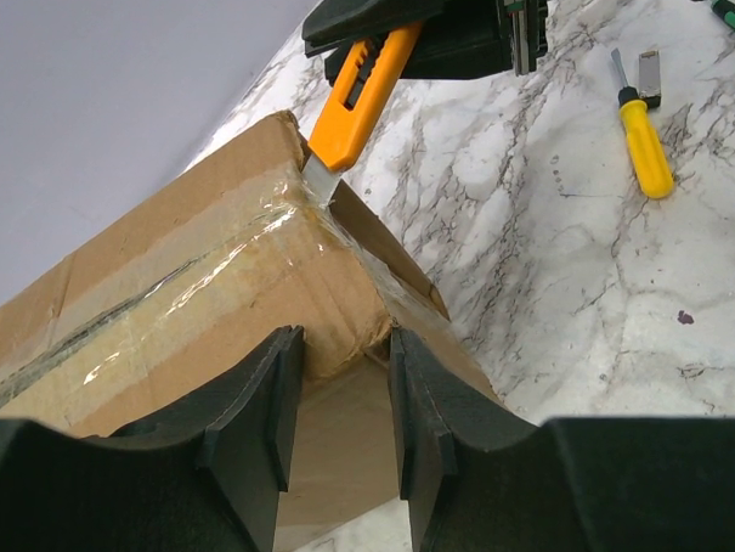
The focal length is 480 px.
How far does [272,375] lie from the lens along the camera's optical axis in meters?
0.109

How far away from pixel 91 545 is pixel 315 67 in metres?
0.619

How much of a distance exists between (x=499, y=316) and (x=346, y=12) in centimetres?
22.6

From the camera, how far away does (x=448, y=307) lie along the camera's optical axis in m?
0.364

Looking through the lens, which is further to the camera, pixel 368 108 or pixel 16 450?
pixel 368 108

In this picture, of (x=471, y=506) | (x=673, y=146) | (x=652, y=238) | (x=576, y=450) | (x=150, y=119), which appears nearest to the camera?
(x=576, y=450)

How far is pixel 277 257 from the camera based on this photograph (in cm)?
16.2

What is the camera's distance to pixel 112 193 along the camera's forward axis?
1.918 ft

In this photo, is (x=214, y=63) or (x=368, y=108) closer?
(x=368, y=108)

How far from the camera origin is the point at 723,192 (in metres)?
0.312

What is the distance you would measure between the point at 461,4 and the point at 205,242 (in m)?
0.150

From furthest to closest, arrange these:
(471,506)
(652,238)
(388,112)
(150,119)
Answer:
(150,119)
(388,112)
(652,238)
(471,506)

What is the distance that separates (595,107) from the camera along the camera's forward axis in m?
0.386

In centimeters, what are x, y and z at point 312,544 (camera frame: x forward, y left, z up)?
(32.8, 3.8, -18.7)

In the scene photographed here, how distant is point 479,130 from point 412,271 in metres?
0.178

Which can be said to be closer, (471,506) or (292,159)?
(471,506)

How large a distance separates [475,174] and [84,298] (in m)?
0.312

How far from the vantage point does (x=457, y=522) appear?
0.062 m

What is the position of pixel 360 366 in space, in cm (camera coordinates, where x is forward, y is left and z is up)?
(14.5, 0.2, -2.8)

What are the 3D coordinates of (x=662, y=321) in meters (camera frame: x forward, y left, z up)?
(0.295, -0.184, -0.029)

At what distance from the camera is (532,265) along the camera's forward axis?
0.349m

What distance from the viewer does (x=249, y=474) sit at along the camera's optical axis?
0.283 ft

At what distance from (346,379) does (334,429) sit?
37 millimetres
